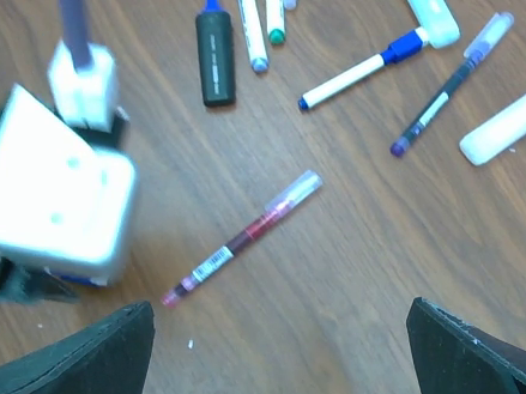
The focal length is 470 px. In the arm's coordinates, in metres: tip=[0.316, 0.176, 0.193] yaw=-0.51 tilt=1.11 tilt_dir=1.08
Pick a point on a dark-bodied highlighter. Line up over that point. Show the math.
Dark-bodied highlighter: at (215, 22)
Where the gripper would land: (294, 341)
Error right in the picture ≈ -0.058 m
Error up in the picture ≈ 0.239 m
Picture right, in the arm's axes = (cos(yaw), sin(yaw)) = (cos(-0.51), sin(-0.51)) = (0.873, -0.488)
Picture up, in the arm's axes = (-sin(yaw), cos(yaw)) = (0.488, 0.873)
Move = error right × picture right + error up × picture up = -0.058 × (0.873, -0.488) + 0.239 × (0.488, 0.873) = (0.066, 0.237) m
New position = tip + move = (0.316, 0.176) + (0.066, 0.237) = (0.382, 0.413) m
Distance to move = √(0.066² + 0.237²) = 0.246 m
Lined up before the move (within 0.02 m)? 0.246 ≥ 0.02, so no
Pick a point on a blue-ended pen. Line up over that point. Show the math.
Blue-ended pen: at (411, 42)
Where the gripper would land: (294, 341)
Error right in the picture ≈ 0.090 m
Error up in the picture ≈ 0.218 m
Picture right, in the arm's axes = (cos(yaw), sin(yaw)) = (cos(-0.51), sin(-0.51)) = (0.873, -0.488)
Picture up, in the arm's axes = (-sin(yaw), cos(yaw)) = (0.488, 0.873)
Move = error right × picture right + error up × picture up = 0.090 × (0.873, -0.488) + 0.218 × (0.488, 0.873) = (0.185, 0.146) m
New position = tip + move = (0.316, 0.176) + (0.185, 0.146) = (0.501, 0.322) m
Distance to move = √(0.185² + 0.146²) = 0.236 m
Lined up before the move (within 0.02 m)? 0.236 ≥ 0.02, so no
